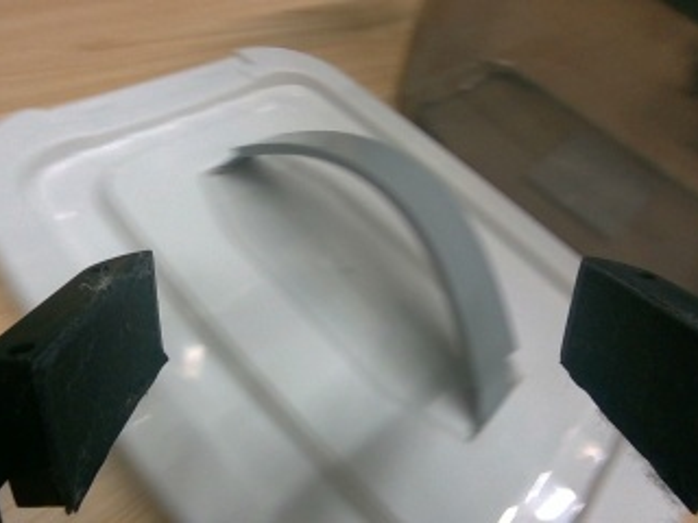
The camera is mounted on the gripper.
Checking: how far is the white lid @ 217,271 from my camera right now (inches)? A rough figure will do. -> Depth: 6 in.
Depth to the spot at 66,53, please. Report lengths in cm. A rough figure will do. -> Roughly 21 cm from the viewpoint.
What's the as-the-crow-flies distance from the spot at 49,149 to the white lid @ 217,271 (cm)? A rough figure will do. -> About 7 cm, straight-line.
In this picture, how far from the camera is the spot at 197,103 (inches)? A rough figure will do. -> The spot at 197,103 sits about 8 in away.
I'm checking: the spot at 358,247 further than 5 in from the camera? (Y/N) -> Y
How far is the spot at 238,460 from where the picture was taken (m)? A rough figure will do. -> 0.13 m from the camera.
